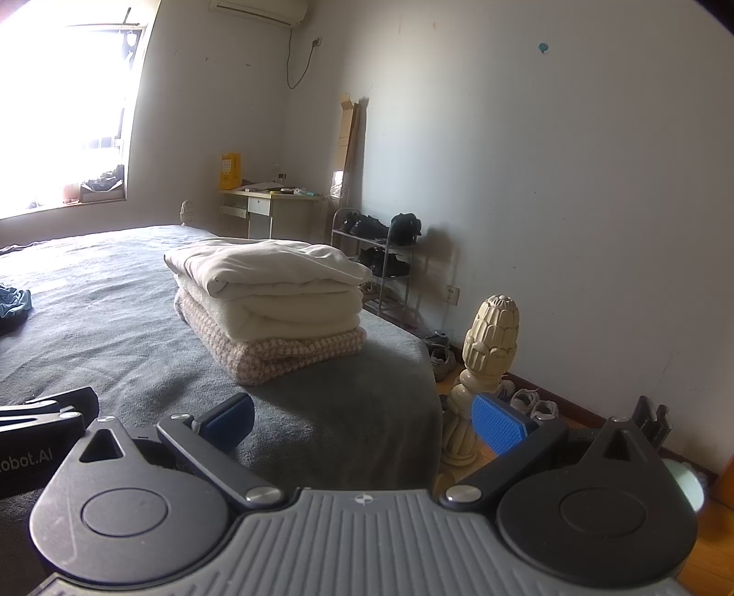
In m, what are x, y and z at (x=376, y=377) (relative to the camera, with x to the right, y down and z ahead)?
(0.019, 0.088, 0.498)

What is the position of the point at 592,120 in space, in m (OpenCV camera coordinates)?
(0.908, -0.776, 0.974)

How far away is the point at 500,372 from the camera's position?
0.496 meters

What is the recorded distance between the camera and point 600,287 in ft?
3.710

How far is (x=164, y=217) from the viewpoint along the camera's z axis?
203.9 centimetres

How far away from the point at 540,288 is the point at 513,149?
0.615 metres

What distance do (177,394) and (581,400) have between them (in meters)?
1.494

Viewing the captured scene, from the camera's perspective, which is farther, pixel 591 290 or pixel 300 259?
pixel 591 290

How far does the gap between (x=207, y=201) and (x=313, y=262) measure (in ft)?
7.068

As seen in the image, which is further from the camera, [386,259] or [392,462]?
[386,259]

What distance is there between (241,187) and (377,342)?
197.3 centimetres

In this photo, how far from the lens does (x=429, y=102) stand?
1498mm

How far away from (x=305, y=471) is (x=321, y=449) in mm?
33

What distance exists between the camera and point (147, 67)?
1537mm

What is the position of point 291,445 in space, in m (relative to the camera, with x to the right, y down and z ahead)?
(-0.078, 0.140, 0.350)

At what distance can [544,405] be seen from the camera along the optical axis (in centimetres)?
120.7

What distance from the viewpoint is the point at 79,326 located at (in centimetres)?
48.2

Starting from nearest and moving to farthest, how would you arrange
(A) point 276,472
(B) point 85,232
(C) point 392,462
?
(A) point 276,472 < (C) point 392,462 < (B) point 85,232

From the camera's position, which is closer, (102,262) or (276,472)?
(276,472)

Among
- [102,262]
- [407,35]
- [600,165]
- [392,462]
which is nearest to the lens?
[392,462]

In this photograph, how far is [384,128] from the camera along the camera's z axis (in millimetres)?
1734

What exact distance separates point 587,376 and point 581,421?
20.7cm

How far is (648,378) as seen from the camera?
102.1cm
